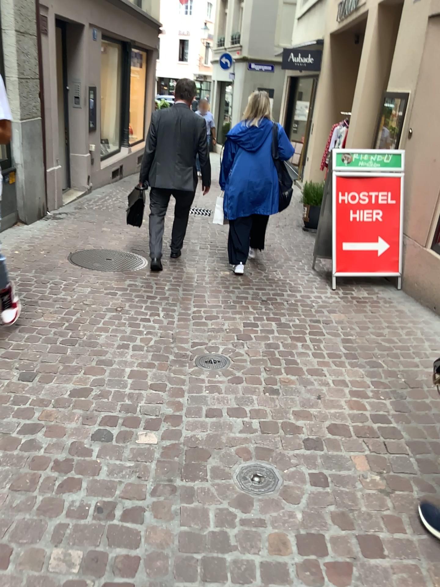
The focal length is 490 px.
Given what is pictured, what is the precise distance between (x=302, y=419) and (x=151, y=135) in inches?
113

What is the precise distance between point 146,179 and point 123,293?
3.75 feet

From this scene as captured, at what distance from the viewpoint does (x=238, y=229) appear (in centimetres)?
465

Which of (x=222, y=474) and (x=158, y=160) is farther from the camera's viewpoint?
(x=158, y=160)

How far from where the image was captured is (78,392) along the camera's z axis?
96.2 inches

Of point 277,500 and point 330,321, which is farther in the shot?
point 330,321

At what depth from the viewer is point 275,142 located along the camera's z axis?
432 cm

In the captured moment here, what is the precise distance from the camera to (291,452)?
2127 millimetres

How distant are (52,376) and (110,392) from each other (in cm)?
33

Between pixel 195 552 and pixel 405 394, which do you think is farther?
pixel 405 394

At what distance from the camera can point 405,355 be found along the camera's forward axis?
3.02 meters

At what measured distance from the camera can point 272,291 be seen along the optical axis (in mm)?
4125

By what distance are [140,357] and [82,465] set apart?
0.96 meters

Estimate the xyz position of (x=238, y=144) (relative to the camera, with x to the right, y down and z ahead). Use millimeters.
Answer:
(167, -1242, 4246)

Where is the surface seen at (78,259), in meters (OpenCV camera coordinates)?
(-1.31, -0.26, 4.53)

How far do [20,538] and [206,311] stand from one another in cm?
219

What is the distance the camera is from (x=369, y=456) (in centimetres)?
212

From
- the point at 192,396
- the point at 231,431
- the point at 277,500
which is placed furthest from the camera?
the point at 192,396

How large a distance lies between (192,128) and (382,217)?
1.84 metres

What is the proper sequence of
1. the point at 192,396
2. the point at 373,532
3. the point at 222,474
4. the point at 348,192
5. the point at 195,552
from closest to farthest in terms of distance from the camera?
the point at 195,552
the point at 373,532
the point at 222,474
the point at 192,396
the point at 348,192

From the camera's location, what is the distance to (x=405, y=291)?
4.24 metres

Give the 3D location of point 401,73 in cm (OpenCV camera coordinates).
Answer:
(159, -186, 425)

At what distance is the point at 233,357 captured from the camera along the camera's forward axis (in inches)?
116
